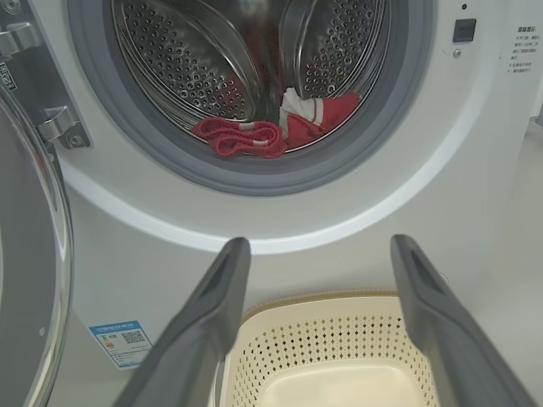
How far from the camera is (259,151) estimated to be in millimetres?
423

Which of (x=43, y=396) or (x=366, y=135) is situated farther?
(x=366, y=135)

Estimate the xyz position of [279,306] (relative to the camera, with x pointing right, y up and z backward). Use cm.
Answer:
(1.0, -12.8, -45.6)

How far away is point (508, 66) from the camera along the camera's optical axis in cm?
30.8

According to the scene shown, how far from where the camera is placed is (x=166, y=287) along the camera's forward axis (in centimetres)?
43.9

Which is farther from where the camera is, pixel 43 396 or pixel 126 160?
pixel 126 160

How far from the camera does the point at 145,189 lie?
380mm

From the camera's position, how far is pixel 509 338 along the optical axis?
51.2cm

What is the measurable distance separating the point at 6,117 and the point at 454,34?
13.25 inches

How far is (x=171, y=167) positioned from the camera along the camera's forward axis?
0.367 meters

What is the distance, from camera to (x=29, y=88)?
0.939 ft

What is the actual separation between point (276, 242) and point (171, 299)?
0.144 metres

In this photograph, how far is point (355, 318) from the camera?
0.467 m

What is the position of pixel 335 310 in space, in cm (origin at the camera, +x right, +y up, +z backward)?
(8.1, -13.6, -46.2)

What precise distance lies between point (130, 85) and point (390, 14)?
0.249 metres

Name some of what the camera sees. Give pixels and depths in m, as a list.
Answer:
- blue label (123, 343): 0.492 m
- metal hinge bracket (36, 80): 0.299 m

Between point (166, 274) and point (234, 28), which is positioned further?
point (234, 28)

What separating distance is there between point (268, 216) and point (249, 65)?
0.349 m
